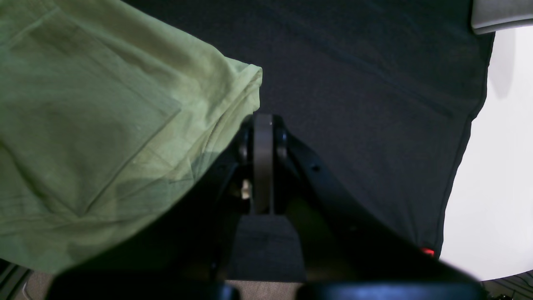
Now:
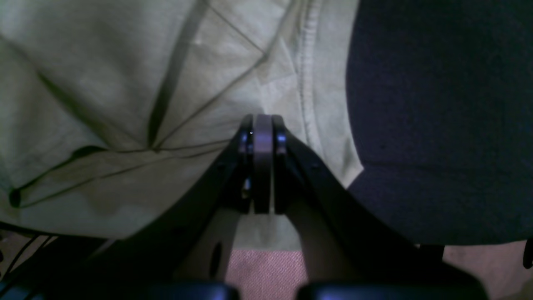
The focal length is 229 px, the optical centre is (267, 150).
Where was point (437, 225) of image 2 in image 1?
[270, 270]
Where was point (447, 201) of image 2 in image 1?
[277, 255]
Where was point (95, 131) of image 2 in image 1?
[47, 204]
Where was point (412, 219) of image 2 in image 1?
[256, 266]
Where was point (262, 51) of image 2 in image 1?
[173, 166]
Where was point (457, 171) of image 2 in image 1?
[284, 238]
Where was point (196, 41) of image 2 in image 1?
[133, 160]
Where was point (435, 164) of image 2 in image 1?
[272, 233]
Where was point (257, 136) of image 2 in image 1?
on the gripper
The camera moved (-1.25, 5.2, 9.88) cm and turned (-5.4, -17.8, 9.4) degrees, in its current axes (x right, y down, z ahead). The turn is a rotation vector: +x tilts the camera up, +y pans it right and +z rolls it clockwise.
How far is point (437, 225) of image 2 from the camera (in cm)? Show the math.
In image 1: (270, 270)
Lens distortion: small
With the camera's turn undone = (270, 270) rotated by (5.4, 17.8, -9.4) degrees = (361, 243)
Parallax in x = 361 - 437 = -76 px
Pixels from centre = 361 - 267 = 94 px
Depth = (focal length * move right - pixels from centre * move ahead) / parallax = (229 * (-1.25) - 94 * 9.88) / (-76) = (-286.25 - 928.72) / (-76) = -1214.97 / (-76) = 16.0 cm
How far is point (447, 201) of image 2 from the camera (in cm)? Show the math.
In image 1: (277, 255)
Lens distortion: small
With the camera's turn undone = (277, 255) rotated by (5.4, 17.8, -9.4) degrees = (366, 228)
Parallax in x = 366 - 447 = -81 px
Pixels from centre = 366 - 267 = 99 px
Depth = (focal length * move right - pixels from centre * move ahead) / parallax = (229 * (-1.25) - 99 * 9.88) / (-81) = (-286.25 - 978.12) / (-81) = -1264.37 / (-81) = 15.6 cm
